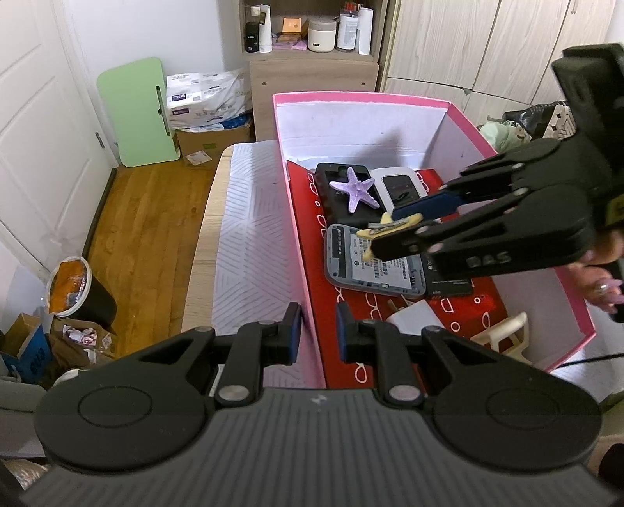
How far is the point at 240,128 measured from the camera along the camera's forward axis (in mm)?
1126

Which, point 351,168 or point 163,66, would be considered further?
point 163,66

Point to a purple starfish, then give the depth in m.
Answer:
[355, 189], 0.285 m

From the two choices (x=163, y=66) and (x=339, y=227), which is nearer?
(x=339, y=227)

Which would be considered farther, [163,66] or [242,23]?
[163,66]

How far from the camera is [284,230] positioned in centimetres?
28.7

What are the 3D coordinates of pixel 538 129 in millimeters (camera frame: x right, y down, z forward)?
(725, -365, 702)

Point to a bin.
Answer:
(78, 293)

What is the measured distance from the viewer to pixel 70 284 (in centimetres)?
68.4

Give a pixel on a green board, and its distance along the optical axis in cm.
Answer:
(140, 112), 107.9 cm

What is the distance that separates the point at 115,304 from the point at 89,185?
60.5 cm

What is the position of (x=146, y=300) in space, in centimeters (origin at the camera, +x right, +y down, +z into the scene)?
(-62.6, 21.8, 92.9)

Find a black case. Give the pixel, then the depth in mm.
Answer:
[332, 194], 284 mm

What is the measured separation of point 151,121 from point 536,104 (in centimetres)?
177.9

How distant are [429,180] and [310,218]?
0.521 feet

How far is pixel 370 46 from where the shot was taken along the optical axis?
33.59 inches

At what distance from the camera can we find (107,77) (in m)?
0.896

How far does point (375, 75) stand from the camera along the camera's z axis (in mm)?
886

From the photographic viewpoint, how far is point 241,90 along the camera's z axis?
100.8cm

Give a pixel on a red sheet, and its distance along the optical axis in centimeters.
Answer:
(312, 218), 27.8 centimeters

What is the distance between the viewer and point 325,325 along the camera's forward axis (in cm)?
22.2

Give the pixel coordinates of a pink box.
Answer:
(300, 249)

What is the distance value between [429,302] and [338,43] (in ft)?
3.156
